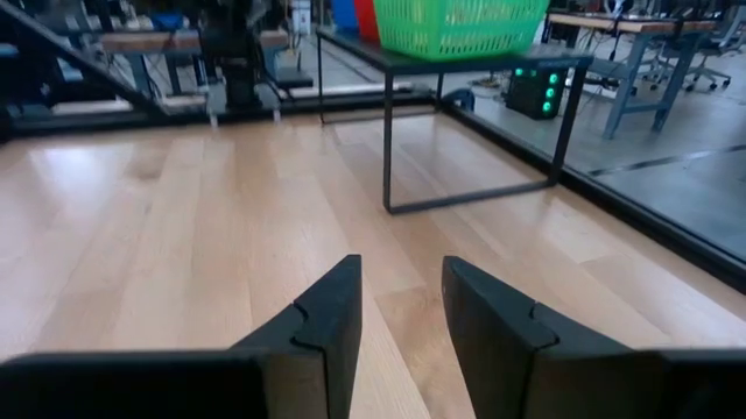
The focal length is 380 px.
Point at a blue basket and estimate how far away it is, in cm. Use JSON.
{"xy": [347, 22], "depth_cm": 55.9}
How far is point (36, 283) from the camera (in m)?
0.31
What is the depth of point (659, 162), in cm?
265.0
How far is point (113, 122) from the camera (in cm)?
61.1
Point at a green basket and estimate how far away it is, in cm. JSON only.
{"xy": [434, 29], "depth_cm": 32.6}
